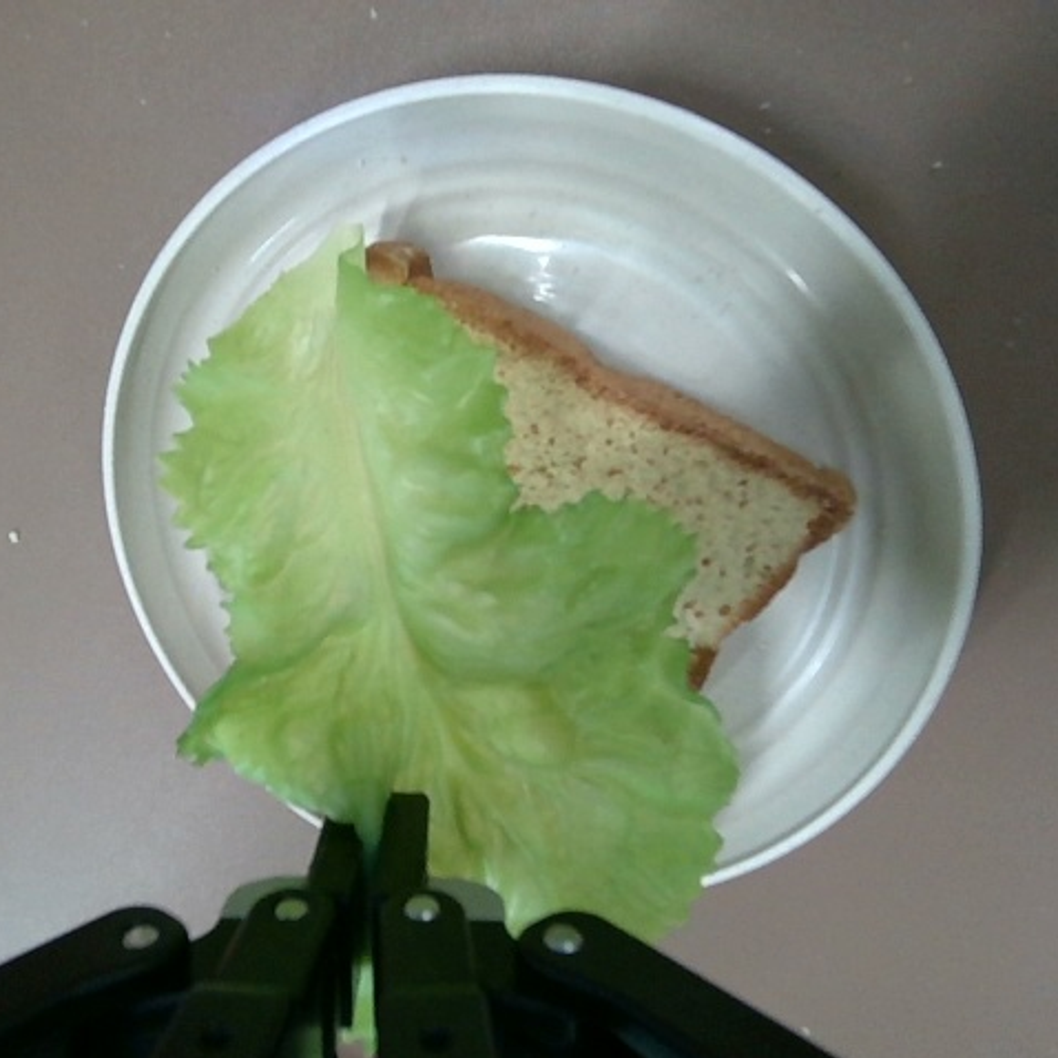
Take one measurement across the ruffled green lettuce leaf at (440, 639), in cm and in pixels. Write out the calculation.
Physical size ≈ 12.7 cm
Endpoints: (186, 425), (708, 864)
Size in pixels = √((708 - 186)² + (864 - 425)²) = 682 px
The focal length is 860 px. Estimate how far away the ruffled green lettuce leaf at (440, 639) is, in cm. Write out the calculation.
Distance = focal length × physical size / size in pixels = 860 × 12.7 / 682 = 16.0 cm
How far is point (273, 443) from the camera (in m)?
0.147
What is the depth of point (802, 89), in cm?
16.5
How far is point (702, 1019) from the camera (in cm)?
9.4
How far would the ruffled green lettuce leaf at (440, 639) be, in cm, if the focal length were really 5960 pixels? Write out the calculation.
Distance = focal length × physical size / size in pixels = 5960 × 12.7 / 682 = 111.0 cm
